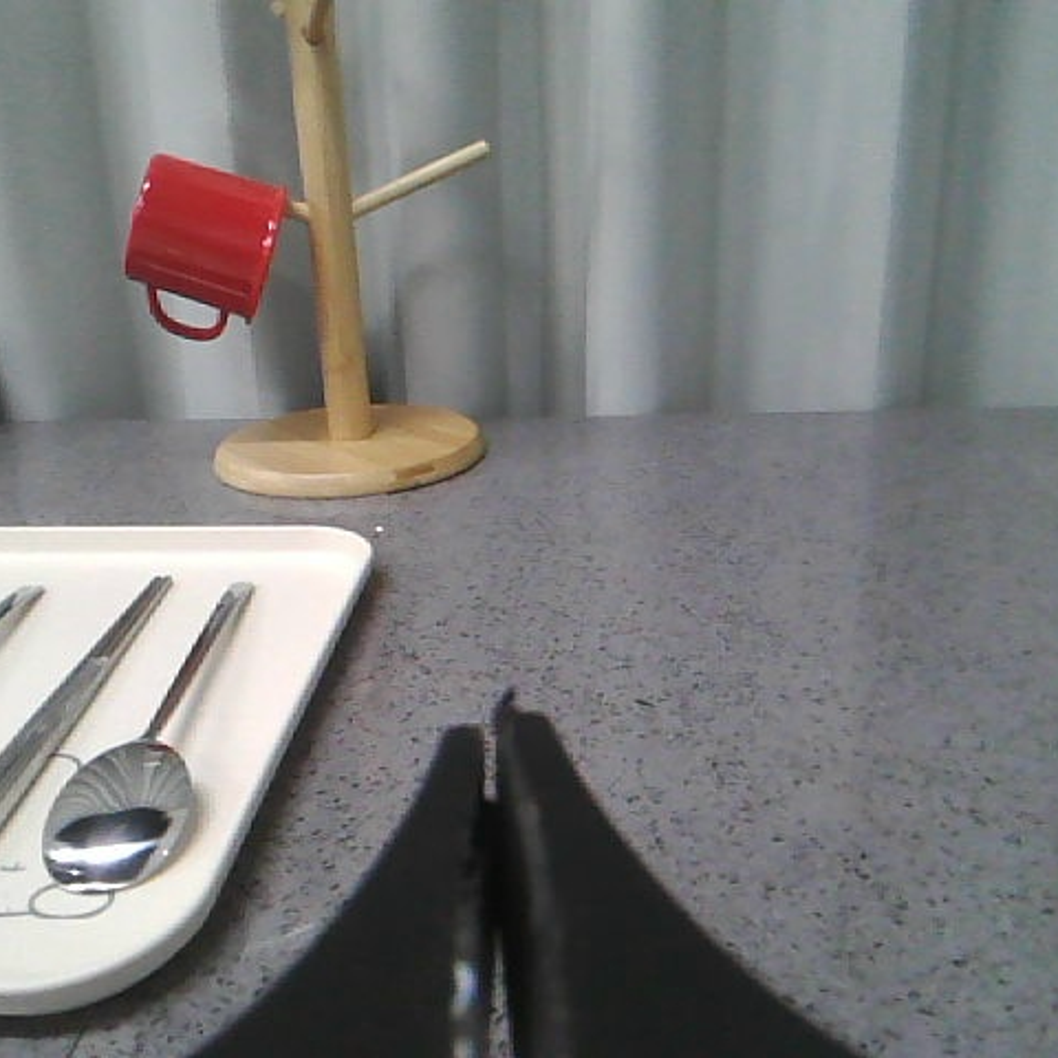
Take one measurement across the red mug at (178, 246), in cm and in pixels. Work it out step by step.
Real span ≈ 6.7 cm
Opposite edges: (130, 232), (268, 273)
Span in the image = sqrt((268 - 130)^2 + (273 - 232)^2) = 144 px
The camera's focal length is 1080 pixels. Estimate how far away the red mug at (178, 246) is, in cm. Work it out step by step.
Distance = focal length * real span / span in the image = 1080 * 6.7 / 144 = 50.2 cm
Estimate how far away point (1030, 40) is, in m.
0.592
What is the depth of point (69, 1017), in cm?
23.4
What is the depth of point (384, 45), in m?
0.625
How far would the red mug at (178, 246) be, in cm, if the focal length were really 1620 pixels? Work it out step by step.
Distance = focal length * real span / span in the image = 1620 * 6.7 / 144 = 75.4 cm
